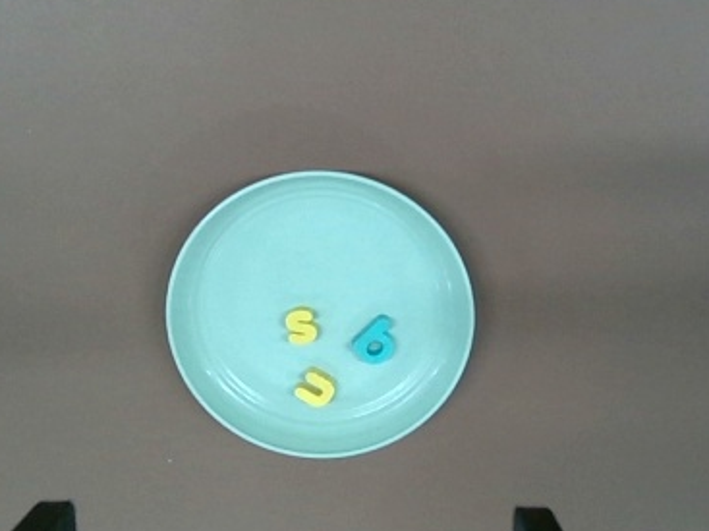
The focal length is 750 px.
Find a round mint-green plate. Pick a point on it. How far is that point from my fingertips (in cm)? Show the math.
Where the fingertips would meet: at (301, 524), depth ≈ 16.4 cm
Round mint-green plate: at (335, 244), depth ≈ 48.6 cm
Ahead = object depth − fingertip depth = 48.6 − 16.4 = 32.2 cm
Right of the fingertips ≈ 0.1 cm
Down from the fingertips ≈ -6.5 cm
Total distance = √(ahead² + right² + down²) = √(32.2² + 0.1² + (-6.5)²) = 32.8 cm
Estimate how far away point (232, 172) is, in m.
0.478
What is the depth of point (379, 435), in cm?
50.9
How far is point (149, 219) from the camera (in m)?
0.489
